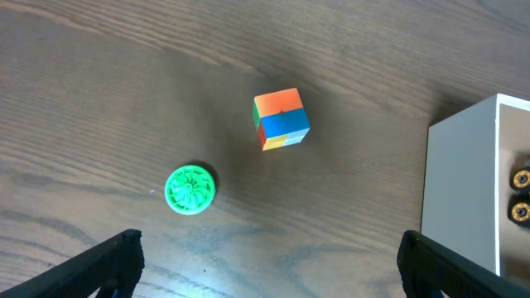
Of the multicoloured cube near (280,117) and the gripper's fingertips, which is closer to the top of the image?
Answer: The multicoloured cube near (280,117) is closer to the top edge than the gripper's fingertips.
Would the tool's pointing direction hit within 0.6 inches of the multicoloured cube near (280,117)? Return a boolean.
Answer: false
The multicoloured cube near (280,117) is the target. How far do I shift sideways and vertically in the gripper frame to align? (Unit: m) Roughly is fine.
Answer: It's 0.01 metres right and 0.02 metres down.
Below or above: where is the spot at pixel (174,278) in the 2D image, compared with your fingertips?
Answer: In the 2D image, the spot at pixel (174,278) is below the fingertips.
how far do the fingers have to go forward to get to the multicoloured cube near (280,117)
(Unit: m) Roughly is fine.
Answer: 0.20 metres in the pointing direction.
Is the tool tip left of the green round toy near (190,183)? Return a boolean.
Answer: false
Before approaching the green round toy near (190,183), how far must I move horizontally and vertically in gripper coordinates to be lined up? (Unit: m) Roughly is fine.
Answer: You'd move 0.08 metres left and 0.08 metres down.
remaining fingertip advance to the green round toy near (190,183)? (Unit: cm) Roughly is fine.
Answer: Around 17 centimetres to go.
